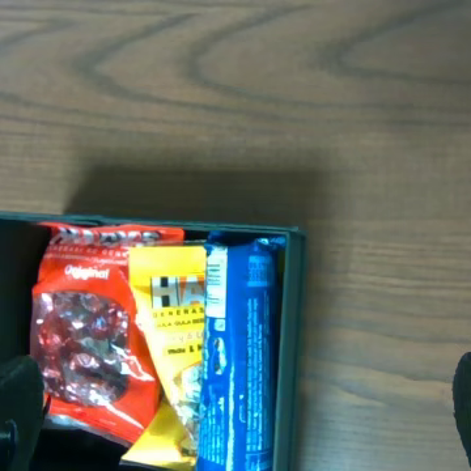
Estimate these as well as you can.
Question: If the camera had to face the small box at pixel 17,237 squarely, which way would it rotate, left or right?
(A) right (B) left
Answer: (B) left

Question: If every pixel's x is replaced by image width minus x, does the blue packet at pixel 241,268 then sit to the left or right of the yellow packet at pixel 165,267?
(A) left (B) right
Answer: (A) left

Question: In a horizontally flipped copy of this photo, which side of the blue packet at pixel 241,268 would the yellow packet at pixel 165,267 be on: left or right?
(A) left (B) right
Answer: (B) right

